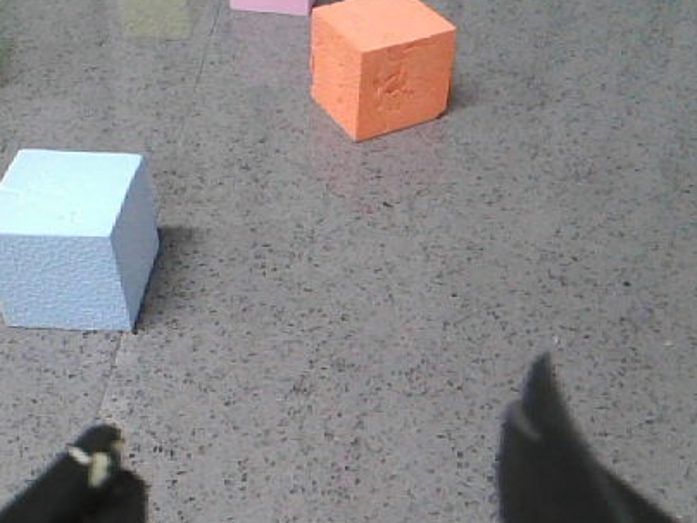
How far off is the spot at (290, 2) from whoever took this picture? Report lengths in m. Roughly is fine. Leave out the unit.
=> 0.62
Please determine how far apart the spot at (299, 306) and the spot at (290, 2) are. Report lengths in m. Roughly is fine. Leave out the unit.
=> 0.30
From the camera, how far is the spot at (561, 81)? Report lengths in m. Roughly is fine. Leave out the unit.
=> 0.56
Is the spot at (126, 133) less than 0.87m from the camera? Return a boolean.
=> true
The spot at (342, 170) or the spot at (299, 306): which one is nearer the camera?
=> spot at (299, 306)
